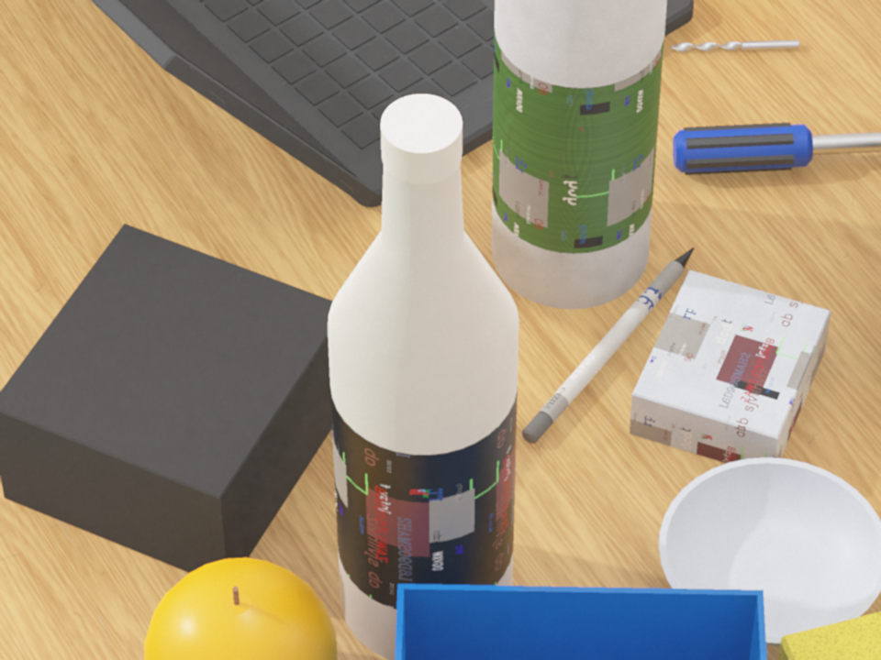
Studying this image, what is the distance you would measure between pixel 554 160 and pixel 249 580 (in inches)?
9.87

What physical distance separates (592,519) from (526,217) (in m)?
0.146

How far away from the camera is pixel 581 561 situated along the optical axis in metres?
1.430

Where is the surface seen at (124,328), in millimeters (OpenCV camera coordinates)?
(-141, -1, 1430)

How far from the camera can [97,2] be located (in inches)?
55.69

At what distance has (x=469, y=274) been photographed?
1239 millimetres

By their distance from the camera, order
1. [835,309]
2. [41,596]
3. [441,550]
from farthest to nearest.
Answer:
1. [835,309]
2. [41,596]
3. [441,550]

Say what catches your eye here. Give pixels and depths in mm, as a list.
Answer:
- bottle (421, 389): 1250 mm

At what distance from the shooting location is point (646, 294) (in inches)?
59.83

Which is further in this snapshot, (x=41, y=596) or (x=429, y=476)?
(x=41, y=596)

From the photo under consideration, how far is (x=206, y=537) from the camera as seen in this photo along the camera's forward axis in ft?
4.585

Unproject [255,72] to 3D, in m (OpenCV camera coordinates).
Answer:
(-0.093, -0.129, 1.610)

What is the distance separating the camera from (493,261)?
154.5 centimetres

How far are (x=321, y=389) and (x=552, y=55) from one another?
0.184 meters

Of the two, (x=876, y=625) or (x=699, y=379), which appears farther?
(x=699, y=379)

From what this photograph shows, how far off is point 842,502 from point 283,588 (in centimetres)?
26.3

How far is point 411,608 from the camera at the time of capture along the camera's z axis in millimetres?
1334

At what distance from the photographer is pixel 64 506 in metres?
1.433
